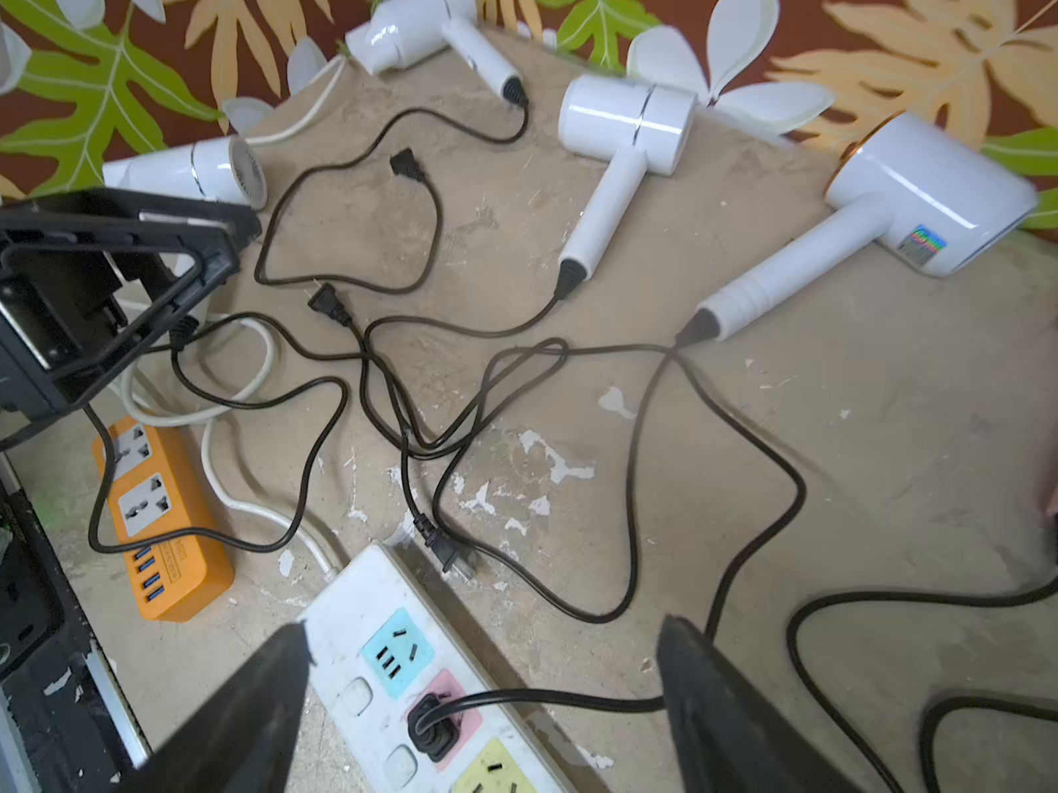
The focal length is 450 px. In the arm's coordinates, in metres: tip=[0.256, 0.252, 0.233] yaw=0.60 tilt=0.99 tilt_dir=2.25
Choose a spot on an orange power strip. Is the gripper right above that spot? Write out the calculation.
Orange power strip: pixel (181, 573)
Going straight down, the gripper lands at: (519, 662)
Offset right in the picture: about -0.227 m
Offset up in the picture: about 0.047 m
Picture right, in the arm's axes = (cos(yaw), sin(yaw)) = (cos(0.60), sin(0.60)) = (0.825, 0.565)
Picture up, in the arm's axes = (-sin(yaw), cos(yaw)) = (-0.565, 0.825)
Move = offset right * picture right + offset up * picture up = -0.227 * (0.825, 0.565) + 0.047 * (-0.565, 0.825) = (-0.214, -0.089) m
Target = tip + move = (0.256, 0.252) + (-0.214, -0.089) = (0.042, 0.163) m
Length of the move = sqrt((-0.214)^2 + (-0.089)^2) = 0.232 m
Lined up (within 0.02 m)? 0.232 >= 0.02, so no
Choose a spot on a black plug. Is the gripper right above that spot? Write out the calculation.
Black plug: pixel (322, 301)
Going straight down, the gripper lands at: (519, 662)
Offset right in the picture: about -0.172 m
Offset up in the picture: about 0.269 m
Picture right, in the arm's axes = (cos(yaw), sin(yaw)) = (cos(0.60), sin(0.60)) = (0.825, 0.565)
Picture up, in the arm's axes = (-sin(yaw), cos(yaw)) = (-0.565, 0.825)
Move = offset right * picture right + offset up * picture up = -0.172 * (0.825, 0.565) + 0.269 * (-0.565, 0.825) = (-0.294, 0.125) m
Target = tip + move = (0.256, 0.252) + (-0.294, 0.125) = (-0.038, 0.377) m
Length of the move = sqrt((-0.294)^2 + 0.125^2) = 0.319 m
Lined up (within 0.02 m)? 0.319 >= 0.02, so no
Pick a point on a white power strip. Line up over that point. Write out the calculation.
White power strip: pixel (388, 653)
Going straight down, the gripper lands at: (519, 662)
Offset right in the picture: about -0.078 m
Offset up in the picture: about 0.003 m
Picture right, in the arm's axes = (cos(yaw), sin(yaw)) = (cos(0.60), sin(0.60)) = (0.825, 0.565)
Picture up, in the arm's axes = (-sin(yaw), cos(yaw)) = (-0.565, 0.825)
Move = offset right * picture right + offset up * picture up = -0.078 * (0.825, 0.565) + 0.003 * (-0.565, 0.825) = (-0.066, -0.042) m
Target = tip + move = (0.256, 0.252) + (-0.066, -0.042) = (0.190, 0.210) m
Length of the move = sqrt((-0.066)^2 + (-0.042)^2) = 0.078 m
Lined up to begin with (within 0.02 m)? 0.078 >= 0.02, so no
